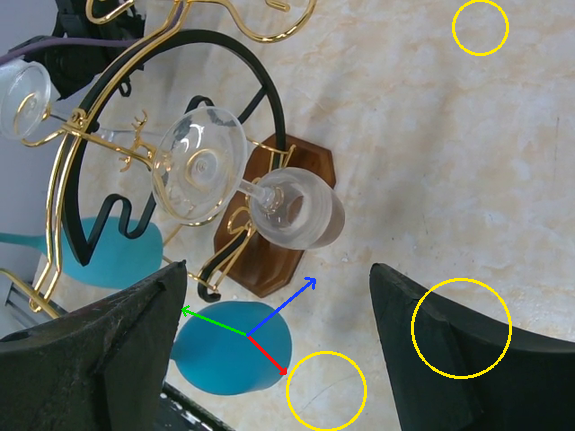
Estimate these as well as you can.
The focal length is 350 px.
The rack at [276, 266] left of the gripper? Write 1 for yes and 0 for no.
1
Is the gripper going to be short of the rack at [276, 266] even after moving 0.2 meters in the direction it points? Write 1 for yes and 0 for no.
0
